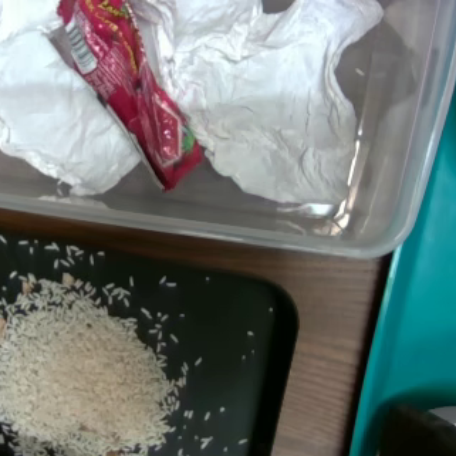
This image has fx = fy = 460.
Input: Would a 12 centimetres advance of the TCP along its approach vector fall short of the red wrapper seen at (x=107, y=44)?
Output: Yep
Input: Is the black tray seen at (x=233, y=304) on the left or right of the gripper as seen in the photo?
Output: Right
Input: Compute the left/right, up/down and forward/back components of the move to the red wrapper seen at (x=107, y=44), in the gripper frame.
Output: Left by 3.3 centimetres; up by 6.5 centimetres; forward by 22.5 centimetres
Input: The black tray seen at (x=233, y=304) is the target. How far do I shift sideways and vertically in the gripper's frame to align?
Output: Right by 4.6 centimetres; down by 8.8 centimetres
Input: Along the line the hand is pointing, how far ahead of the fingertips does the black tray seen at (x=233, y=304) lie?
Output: 18.6 centimetres
